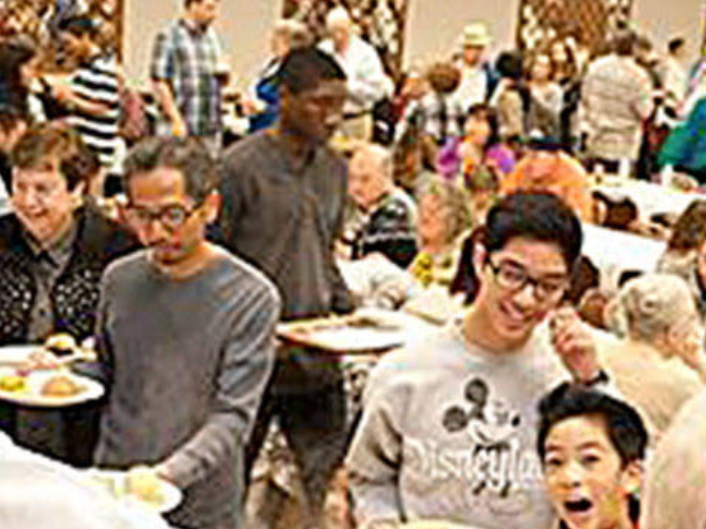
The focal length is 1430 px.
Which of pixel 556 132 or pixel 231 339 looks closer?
pixel 231 339

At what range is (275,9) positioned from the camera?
48.2ft

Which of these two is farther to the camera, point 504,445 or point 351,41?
point 351,41

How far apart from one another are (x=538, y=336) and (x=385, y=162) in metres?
3.63

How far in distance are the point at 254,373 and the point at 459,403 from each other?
57 centimetres

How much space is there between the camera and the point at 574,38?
58.4 ft

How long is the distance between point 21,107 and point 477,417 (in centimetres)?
469

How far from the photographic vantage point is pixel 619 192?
9317 millimetres

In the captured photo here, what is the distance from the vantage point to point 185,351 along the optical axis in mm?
3242

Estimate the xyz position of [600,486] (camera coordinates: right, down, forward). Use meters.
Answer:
(0.42, 0.38, 2.41)

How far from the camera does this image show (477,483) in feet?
9.44

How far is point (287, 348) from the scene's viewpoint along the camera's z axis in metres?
4.81

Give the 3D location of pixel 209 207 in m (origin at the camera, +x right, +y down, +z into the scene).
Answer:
(-0.32, -0.13, 3.28)

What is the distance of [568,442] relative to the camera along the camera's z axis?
2462 mm

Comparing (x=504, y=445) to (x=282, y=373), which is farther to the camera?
(x=282, y=373)

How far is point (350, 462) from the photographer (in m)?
3.08

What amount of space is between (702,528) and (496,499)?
1720 mm

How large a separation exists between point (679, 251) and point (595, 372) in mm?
2237

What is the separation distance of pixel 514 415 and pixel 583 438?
1.46 feet

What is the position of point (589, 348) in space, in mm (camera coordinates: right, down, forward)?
(522, 185, 3127)

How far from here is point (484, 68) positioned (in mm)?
12771

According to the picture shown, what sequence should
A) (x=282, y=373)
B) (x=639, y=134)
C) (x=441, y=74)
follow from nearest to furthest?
(x=282, y=373), (x=441, y=74), (x=639, y=134)

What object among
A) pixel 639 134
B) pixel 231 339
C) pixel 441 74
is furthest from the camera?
pixel 639 134
